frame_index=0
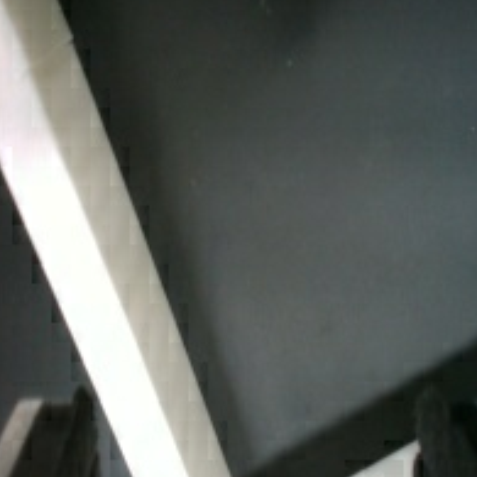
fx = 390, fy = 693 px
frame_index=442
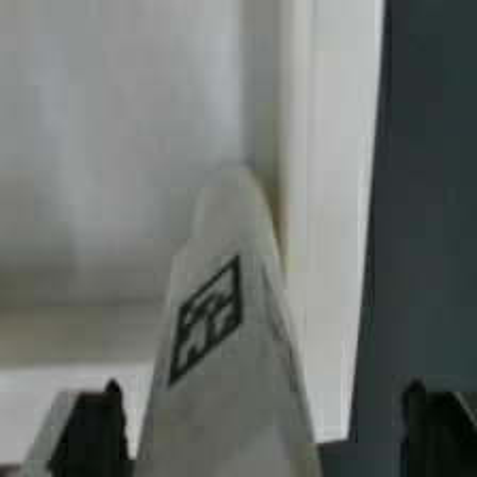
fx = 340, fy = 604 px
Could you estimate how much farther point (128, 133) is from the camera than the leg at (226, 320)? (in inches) 2.0 inches
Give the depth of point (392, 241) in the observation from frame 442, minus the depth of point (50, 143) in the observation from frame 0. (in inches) 1.1 inches
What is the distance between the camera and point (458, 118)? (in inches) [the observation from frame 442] 5.4 inches
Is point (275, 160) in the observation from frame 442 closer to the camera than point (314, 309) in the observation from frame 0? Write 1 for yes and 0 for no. 1
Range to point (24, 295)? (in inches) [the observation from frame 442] 5.7 inches
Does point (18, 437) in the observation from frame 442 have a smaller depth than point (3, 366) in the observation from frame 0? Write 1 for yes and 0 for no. 1
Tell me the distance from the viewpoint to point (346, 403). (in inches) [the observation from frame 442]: 5.3 inches
